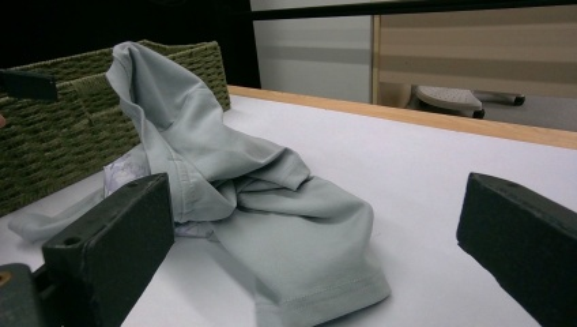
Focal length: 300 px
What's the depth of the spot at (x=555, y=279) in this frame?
The depth of the spot at (x=555, y=279) is 0.063 meters.

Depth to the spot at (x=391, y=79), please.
The camera is separated from the spot at (x=391, y=79) by 1.441 meters.

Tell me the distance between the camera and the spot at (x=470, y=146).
The spot at (x=470, y=146) appears at a camera distance of 0.344 meters.

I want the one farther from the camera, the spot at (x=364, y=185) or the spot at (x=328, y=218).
Between the spot at (x=364, y=185) and the spot at (x=328, y=218), the greater distance from the camera belongs to the spot at (x=364, y=185).

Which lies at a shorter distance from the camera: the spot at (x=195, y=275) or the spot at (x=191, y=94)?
Comparing the spot at (x=195, y=275) with the spot at (x=191, y=94), the nearer to the camera is the spot at (x=195, y=275).

